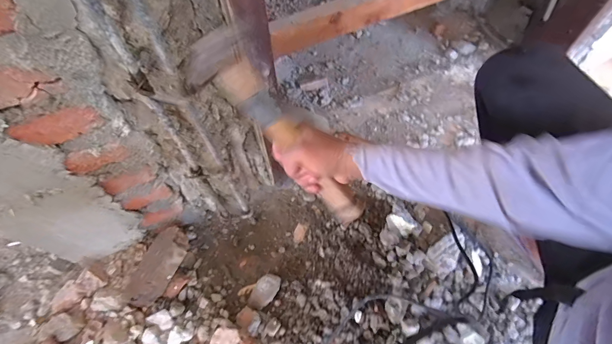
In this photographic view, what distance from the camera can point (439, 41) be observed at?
1.07 m

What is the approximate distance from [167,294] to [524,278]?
727mm

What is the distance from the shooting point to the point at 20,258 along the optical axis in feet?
2.35

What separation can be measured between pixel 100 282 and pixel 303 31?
2.100 feet

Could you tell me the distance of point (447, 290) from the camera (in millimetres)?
650

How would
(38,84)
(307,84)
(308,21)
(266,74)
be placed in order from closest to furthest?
(38,84) < (266,74) < (308,21) < (307,84)

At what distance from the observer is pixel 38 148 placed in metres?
0.41

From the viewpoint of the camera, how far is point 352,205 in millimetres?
445

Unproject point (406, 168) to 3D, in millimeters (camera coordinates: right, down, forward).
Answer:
(118, -4, 375)

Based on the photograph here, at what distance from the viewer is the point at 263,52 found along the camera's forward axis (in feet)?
1.47

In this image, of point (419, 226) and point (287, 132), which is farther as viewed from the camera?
point (419, 226)

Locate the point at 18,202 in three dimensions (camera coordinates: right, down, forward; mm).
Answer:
(-420, 44, 468)

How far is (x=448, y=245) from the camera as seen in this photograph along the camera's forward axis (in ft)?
2.17

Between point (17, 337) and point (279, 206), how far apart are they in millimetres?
577

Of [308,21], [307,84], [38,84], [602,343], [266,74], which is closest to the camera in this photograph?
[602,343]

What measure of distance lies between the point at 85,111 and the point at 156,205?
261mm

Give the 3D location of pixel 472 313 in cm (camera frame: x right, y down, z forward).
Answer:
(32.6, 27.6, 62.7)

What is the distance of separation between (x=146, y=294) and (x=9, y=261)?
395 mm

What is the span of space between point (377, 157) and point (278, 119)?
133mm

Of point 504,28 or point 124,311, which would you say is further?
point 504,28

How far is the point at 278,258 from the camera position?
709 mm

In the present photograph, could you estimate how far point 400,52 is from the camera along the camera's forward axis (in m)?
1.05
